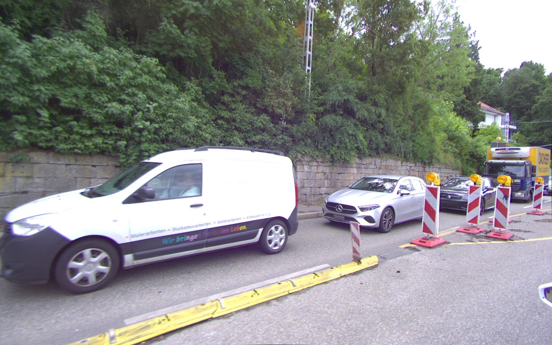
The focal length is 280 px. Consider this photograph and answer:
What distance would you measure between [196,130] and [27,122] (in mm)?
3820

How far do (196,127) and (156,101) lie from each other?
1533mm

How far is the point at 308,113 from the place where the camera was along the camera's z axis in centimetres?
1127

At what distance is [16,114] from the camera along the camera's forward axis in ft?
18.9

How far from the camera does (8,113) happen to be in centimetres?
605

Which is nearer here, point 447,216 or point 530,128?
point 447,216

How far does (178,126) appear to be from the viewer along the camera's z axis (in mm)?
7703

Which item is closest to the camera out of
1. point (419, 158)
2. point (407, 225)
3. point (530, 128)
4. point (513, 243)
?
point (513, 243)

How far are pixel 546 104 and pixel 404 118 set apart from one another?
66.2 metres

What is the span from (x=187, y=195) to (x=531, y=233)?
8.81 m

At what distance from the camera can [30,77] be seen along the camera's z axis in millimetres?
5690

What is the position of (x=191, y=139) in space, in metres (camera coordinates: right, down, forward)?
(-2.52, -0.99, 8.27)

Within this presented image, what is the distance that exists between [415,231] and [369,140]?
7544 millimetres

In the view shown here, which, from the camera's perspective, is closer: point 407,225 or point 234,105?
point 407,225

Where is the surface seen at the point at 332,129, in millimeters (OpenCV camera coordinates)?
(2331, -1856, 12187)

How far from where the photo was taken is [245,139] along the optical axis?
9.96 metres

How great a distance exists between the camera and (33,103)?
5878mm

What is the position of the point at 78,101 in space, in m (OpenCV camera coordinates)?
(-4.46, -1.56, 6.31)

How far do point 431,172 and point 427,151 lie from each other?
1.56 metres

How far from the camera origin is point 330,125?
11815mm

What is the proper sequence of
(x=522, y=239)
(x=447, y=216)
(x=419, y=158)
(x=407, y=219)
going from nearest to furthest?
(x=522, y=239)
(x=407, y=219)
(x=447, y=216)
(x=419, y=158)

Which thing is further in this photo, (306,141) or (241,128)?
(306,141)

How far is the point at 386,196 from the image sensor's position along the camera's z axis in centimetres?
744
